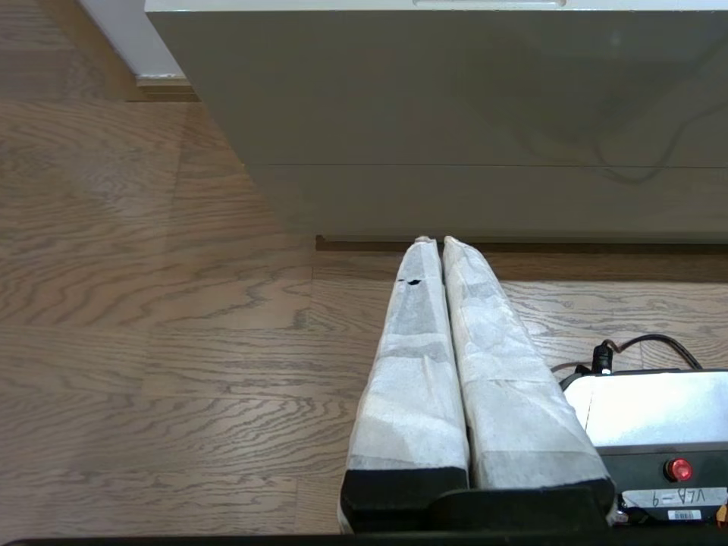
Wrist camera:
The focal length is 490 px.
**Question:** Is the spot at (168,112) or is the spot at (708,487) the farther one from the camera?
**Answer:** The spot at (168,112)

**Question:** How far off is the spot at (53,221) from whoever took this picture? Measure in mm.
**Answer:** Around 1093 millimeters

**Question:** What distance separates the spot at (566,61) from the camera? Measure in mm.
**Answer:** Around 467 millimeters

